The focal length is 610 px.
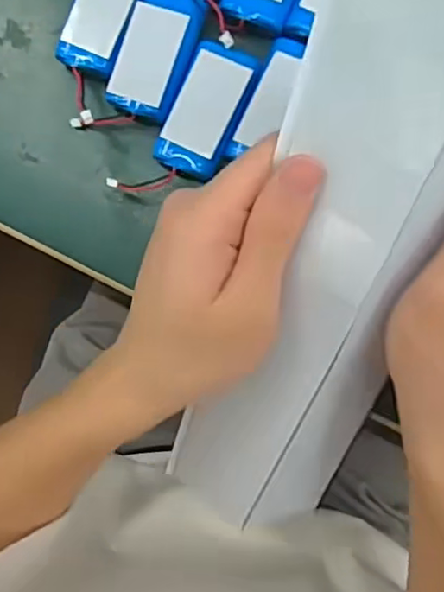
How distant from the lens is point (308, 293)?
9.96 inches

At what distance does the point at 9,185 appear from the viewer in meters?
0.444

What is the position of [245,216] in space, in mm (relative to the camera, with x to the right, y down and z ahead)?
(8, -30, 237)

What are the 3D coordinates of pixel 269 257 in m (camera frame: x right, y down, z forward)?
(0.017, -0.014, 0.239)

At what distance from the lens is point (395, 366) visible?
0.258m

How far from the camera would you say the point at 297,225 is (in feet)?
0.772

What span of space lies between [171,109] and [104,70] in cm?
4.4

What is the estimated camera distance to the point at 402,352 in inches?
9.88

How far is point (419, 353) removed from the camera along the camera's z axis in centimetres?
24.5

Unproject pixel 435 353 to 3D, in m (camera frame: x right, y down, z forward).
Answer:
(0.080, 0.023, 0.241)

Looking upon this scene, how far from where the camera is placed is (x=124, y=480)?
0.431m

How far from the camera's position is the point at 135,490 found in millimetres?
425

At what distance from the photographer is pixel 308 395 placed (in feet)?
0.925
